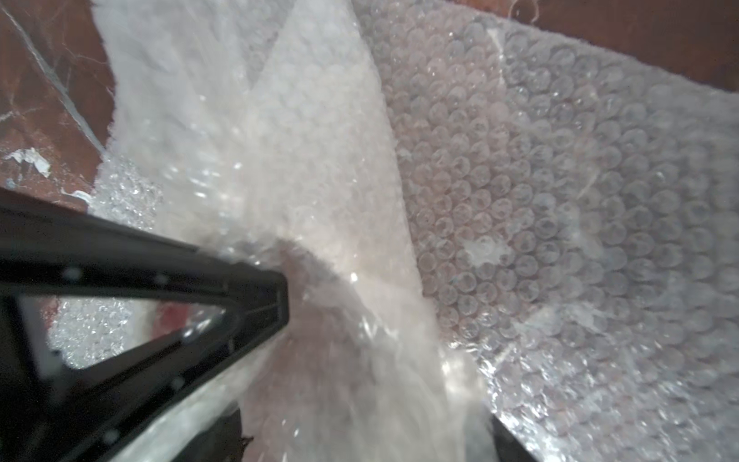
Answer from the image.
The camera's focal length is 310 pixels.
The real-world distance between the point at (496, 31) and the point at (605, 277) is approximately 122 millimeters.
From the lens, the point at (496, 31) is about 158 millimeters away.
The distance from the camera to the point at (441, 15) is 164 millimeters.
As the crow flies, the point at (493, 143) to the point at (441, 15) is 68 millimeters.
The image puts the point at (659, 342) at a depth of 144 millimeters.
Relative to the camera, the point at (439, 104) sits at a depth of 164 millimeters.
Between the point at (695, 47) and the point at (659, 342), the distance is 120 millimeters.
